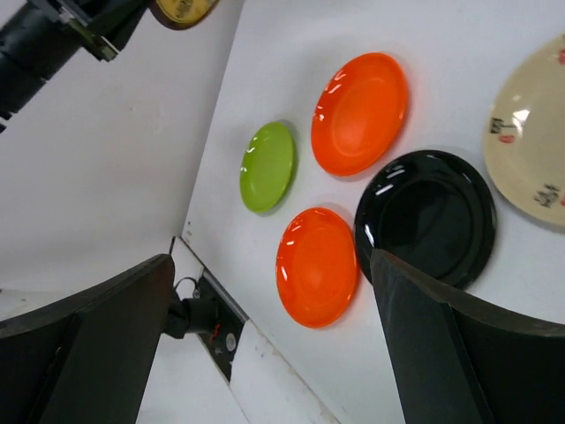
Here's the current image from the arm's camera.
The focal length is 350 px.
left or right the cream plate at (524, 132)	Right.
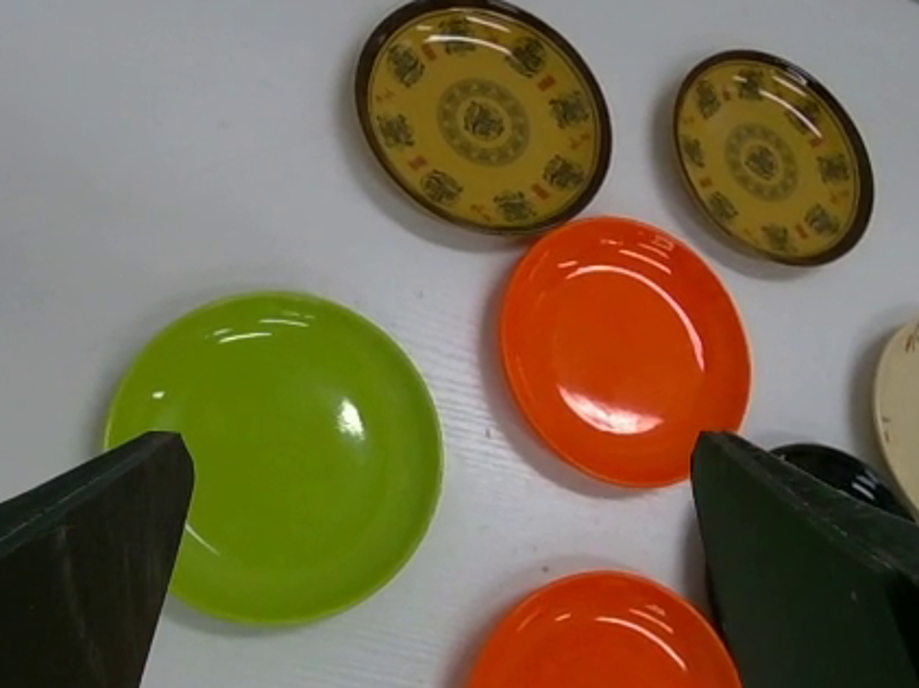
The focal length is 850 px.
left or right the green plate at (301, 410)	Left.
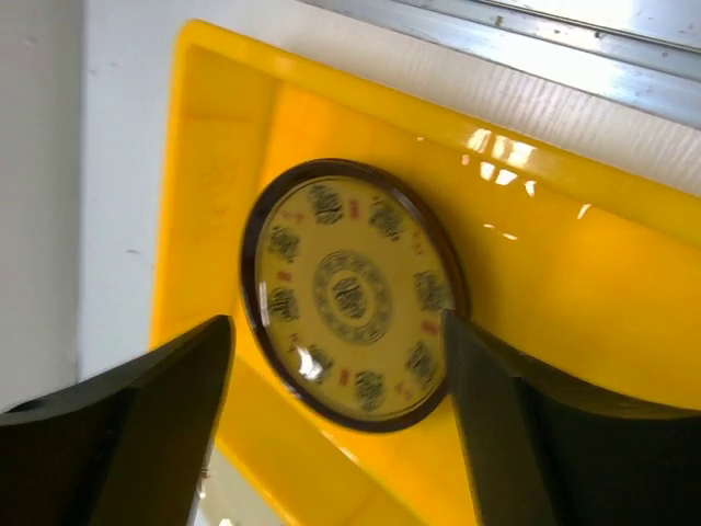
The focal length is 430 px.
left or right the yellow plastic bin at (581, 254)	Right.
